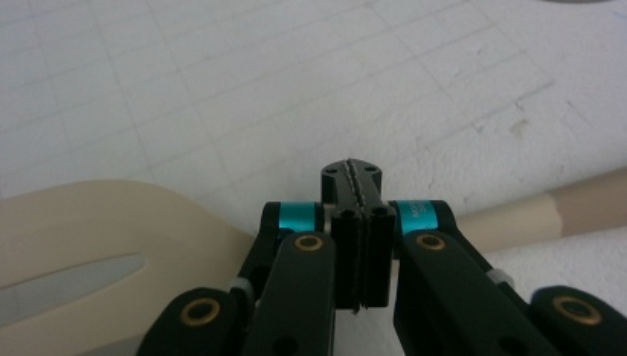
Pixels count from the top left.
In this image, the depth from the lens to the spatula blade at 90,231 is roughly 4 in.
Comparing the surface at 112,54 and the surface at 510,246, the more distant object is the surface at 112,54.
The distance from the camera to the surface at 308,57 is 6 in.
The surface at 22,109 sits 5 in from the camera.
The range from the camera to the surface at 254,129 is 5 in.
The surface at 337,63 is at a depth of 6 in.
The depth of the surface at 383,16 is 6 in.
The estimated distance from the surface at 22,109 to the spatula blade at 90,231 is 3 in.
